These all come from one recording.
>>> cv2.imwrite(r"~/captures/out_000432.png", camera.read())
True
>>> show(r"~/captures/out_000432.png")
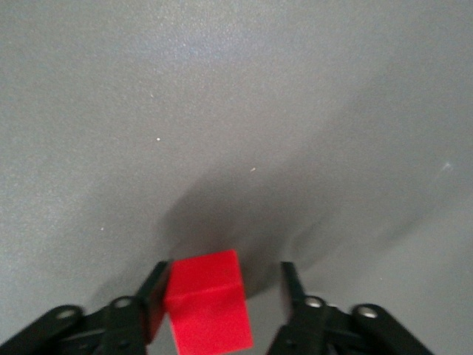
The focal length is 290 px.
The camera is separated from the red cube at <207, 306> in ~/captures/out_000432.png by 12.3 cm.
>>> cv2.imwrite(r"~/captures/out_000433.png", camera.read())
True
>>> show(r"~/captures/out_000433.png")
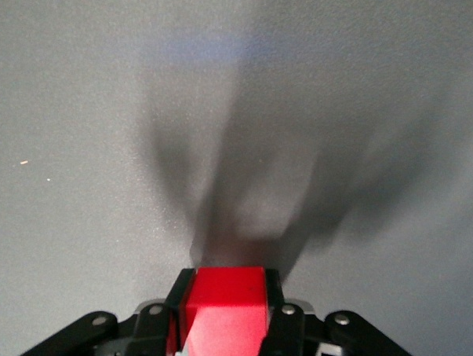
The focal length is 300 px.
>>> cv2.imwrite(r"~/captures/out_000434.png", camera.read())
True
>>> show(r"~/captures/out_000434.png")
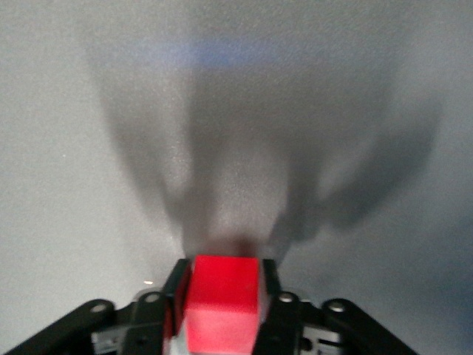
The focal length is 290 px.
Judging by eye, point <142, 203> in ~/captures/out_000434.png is 13.9 cm from the camera.
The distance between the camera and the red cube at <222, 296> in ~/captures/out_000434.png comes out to 13.4 cm.
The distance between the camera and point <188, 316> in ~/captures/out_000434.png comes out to 13.2 cm.
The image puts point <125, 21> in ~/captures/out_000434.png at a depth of 10.1 cm.
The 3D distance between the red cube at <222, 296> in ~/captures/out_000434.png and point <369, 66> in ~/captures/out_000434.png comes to 11.7 cm.
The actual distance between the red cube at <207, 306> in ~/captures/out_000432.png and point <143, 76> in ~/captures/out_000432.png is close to 11.0 cm.
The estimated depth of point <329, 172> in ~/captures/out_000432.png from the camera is 15.6 cm.
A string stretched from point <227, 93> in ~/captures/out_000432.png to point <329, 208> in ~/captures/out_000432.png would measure 8.4 cm.
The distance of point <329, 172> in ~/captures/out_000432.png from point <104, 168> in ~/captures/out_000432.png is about 11.8 cm.
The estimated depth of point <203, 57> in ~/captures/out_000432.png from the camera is 13.8 cm.
